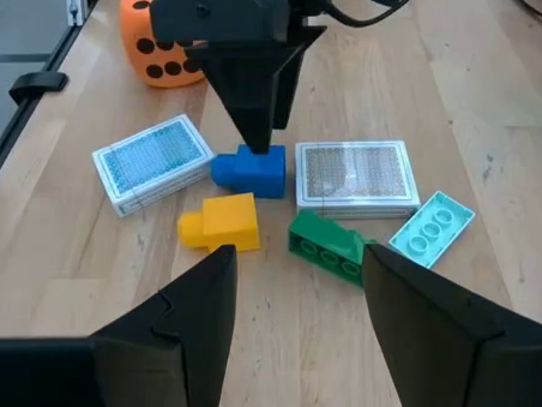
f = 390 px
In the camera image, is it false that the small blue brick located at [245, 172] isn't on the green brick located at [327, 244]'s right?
no

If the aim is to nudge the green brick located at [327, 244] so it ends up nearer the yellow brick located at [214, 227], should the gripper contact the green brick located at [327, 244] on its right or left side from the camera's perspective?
right

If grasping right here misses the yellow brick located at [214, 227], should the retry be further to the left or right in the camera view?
left

